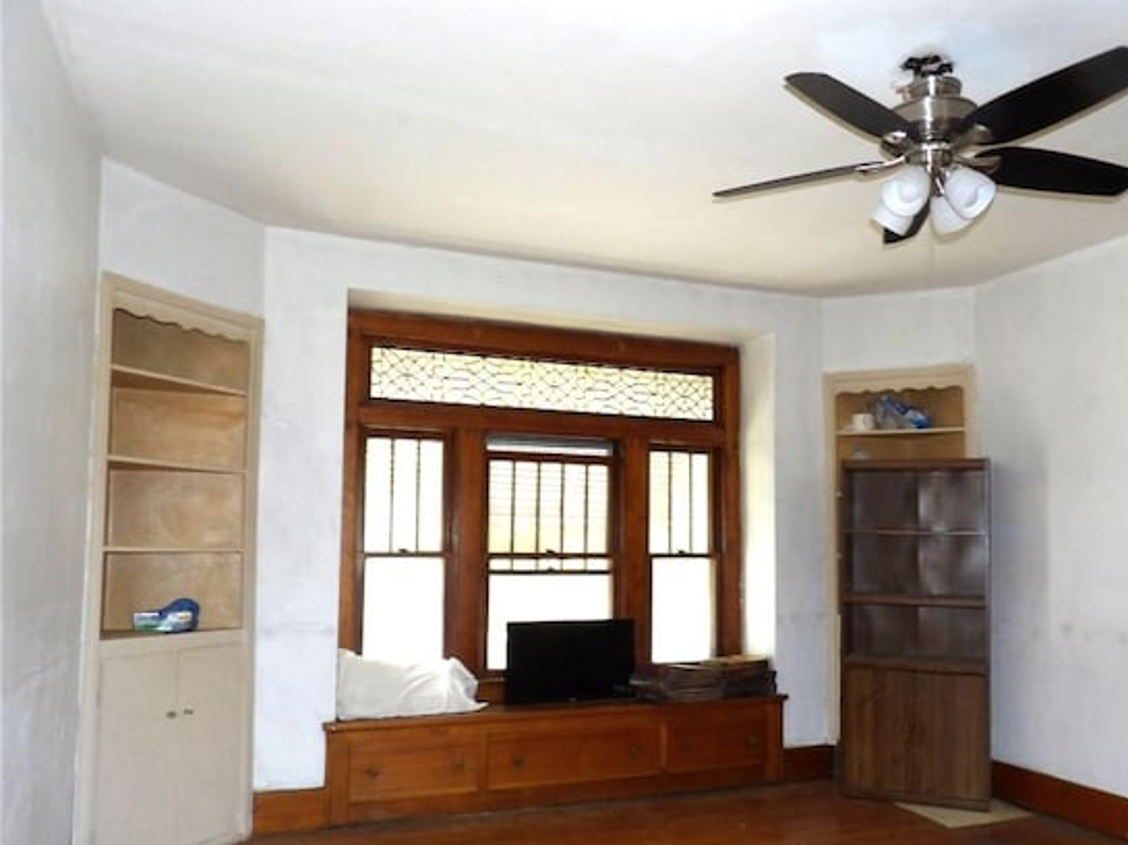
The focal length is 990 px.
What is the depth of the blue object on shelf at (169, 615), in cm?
422.7
